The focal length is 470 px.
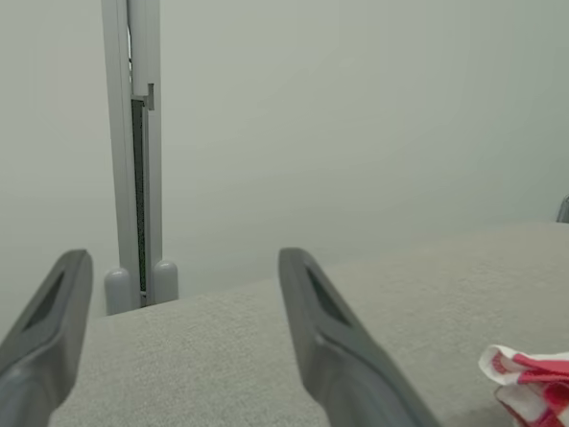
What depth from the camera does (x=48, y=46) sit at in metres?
0.514

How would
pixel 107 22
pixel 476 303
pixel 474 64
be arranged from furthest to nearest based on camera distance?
pixel 474 64 → pixel 107 22 → pixel 476 303

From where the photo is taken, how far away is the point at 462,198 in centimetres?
102.1

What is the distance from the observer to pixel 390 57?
788 millimetres

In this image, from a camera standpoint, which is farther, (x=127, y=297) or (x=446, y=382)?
(x=127, y=297)

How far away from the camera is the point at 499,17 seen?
34.67 inches

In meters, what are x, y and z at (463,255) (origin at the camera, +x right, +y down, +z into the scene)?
(0.178, 0.043, 0.511)

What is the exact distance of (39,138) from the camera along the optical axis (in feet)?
1.779

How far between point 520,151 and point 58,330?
1.121 metres

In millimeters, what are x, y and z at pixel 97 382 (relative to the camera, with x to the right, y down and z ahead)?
(-118, 109, 282)

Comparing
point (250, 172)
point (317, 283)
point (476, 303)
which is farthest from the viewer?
point (250, 172)

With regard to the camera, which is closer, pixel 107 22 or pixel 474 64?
pixel 107 22

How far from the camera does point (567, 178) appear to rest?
1192 millimetres

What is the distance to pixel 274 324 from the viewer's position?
1.181 ft

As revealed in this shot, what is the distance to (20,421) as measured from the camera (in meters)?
0.061

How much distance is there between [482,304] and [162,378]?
265 millimetres

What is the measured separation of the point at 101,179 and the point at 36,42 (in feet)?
0.611

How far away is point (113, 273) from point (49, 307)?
62.0 centimetres

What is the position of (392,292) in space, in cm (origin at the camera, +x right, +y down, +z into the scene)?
(9.1, 6.8, 42.3)

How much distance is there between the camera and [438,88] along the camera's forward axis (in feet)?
2.850

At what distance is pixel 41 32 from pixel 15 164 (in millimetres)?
161

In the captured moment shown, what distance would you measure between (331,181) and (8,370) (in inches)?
30.35

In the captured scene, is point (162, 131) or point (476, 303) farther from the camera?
point (162, 131)
